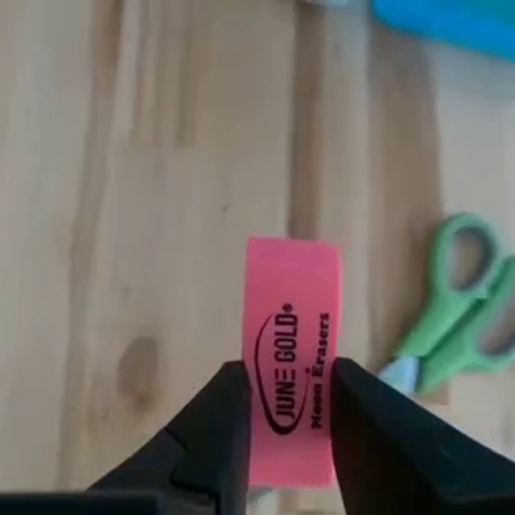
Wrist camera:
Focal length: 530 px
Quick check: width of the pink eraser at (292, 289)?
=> That'd be about 0.7 inches.
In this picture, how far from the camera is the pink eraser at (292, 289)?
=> I'd say 4.0 inches.
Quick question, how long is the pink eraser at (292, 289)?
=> Looks like 1.9 inches.
